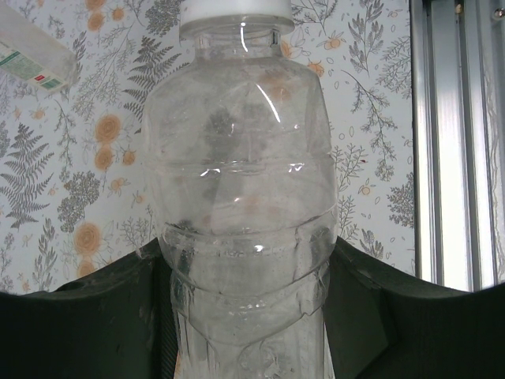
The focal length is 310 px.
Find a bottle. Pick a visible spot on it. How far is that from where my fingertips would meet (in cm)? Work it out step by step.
Where the fingertips would meet: pixel (252, 229), depth ≈ 14.9 cm
Bottle: pixel (32, 55), depth ≈ 38.4 cm
Ahead = object depth - fingertip depth = 38.4 - 14.9 = 23.5 cm
Right of the fingertips ≈ -27.4 cm
Down from the fingertips ≈ -18.8 cm
Distance = √(ahead² + right² + down²) = √(23.5² + (-27.4)² + (-18.8)²) = 40.7 cm
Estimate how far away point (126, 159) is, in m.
0.396
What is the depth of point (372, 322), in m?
0.075
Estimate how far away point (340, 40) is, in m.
0.345
